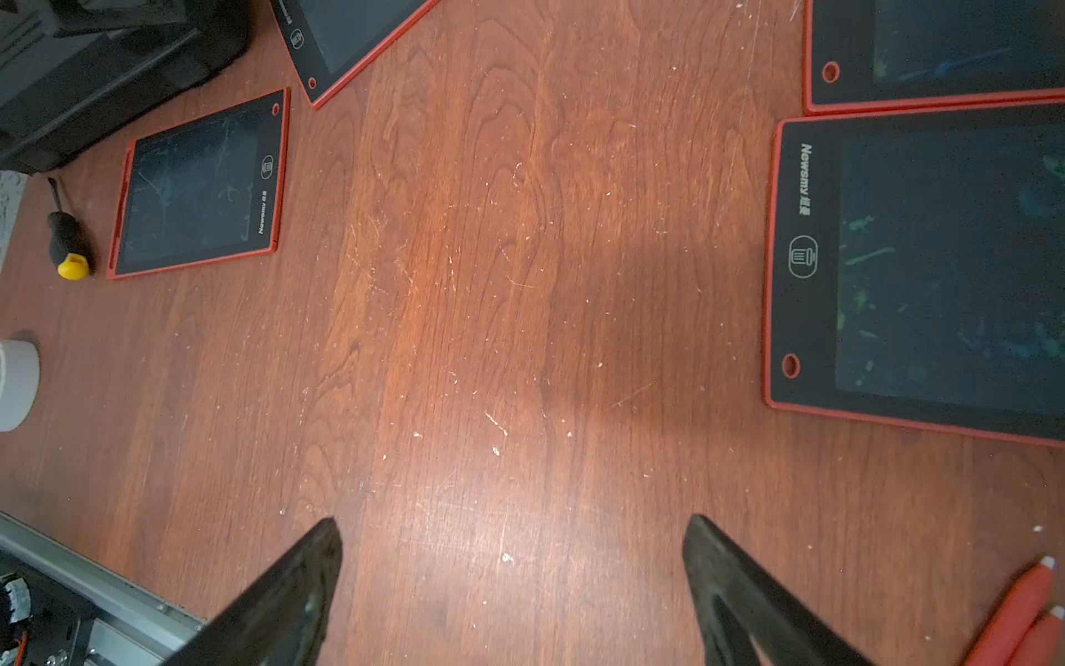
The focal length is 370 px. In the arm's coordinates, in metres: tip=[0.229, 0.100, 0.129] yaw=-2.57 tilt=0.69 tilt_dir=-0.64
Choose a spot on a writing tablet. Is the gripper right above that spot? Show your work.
Writing tablet: at (893, 54)
Going straight down, the gripper lands at: (582, 465)
Offset right in the image ≈ 0.165 m
Offset up in the image ≈ 0.198 m
Image right, in the arm's axes = (cos(yaw), sin(yaw)) = (cos(-2.57), sin(-2.57)) = (-0.841, -0.541)
Image up, in the arm's axes = (-sin(yaw), cos(yaw)) = (0.541, -0.841)
Move = offset right · image right + offset up · image up = 0.165 · (-0.841, -0.541) + 0.198 · (0.541, -0.841) = (-0.032, -0.256) m
Goal = tip + move = (0.229, 0.100) + (-0.032, -0.256) = (0.197, -0.156) m
Distance to move = √((-0.032)² + (-0.256)²) = 0.258 m
Lined up (within 0.02 m)? 0.258 ≥ 0.02, so no
